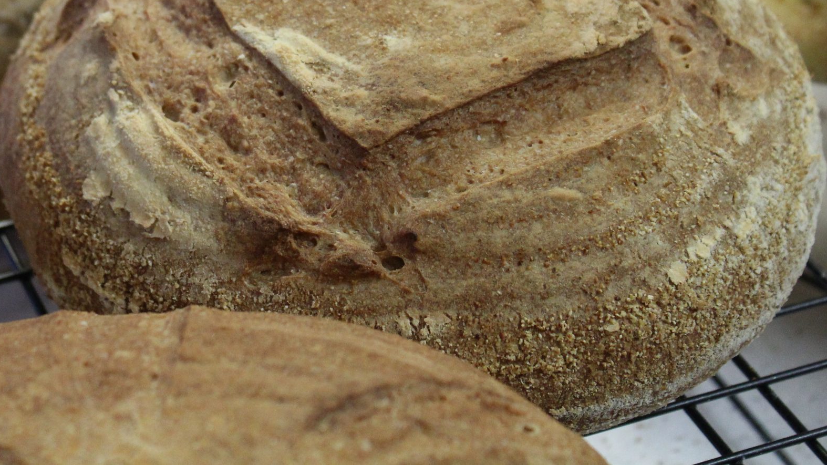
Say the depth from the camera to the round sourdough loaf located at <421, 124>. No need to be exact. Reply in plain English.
Maybe 44cm.
